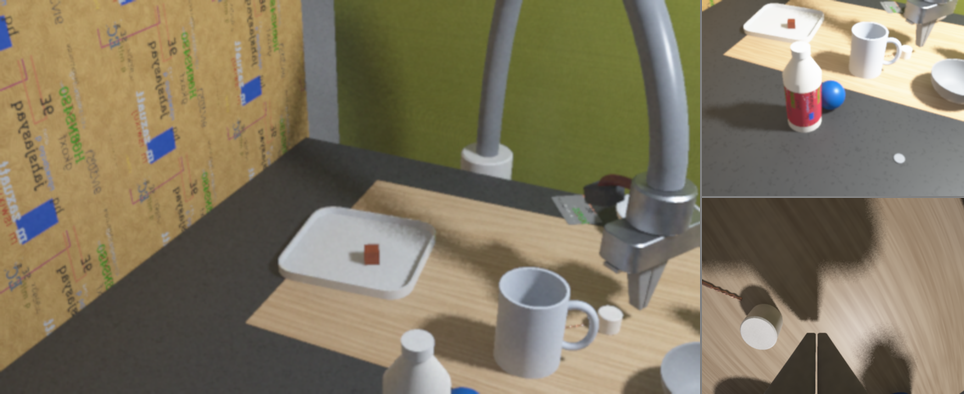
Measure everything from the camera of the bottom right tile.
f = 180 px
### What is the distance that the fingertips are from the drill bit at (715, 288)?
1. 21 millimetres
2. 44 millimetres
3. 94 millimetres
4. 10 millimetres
3

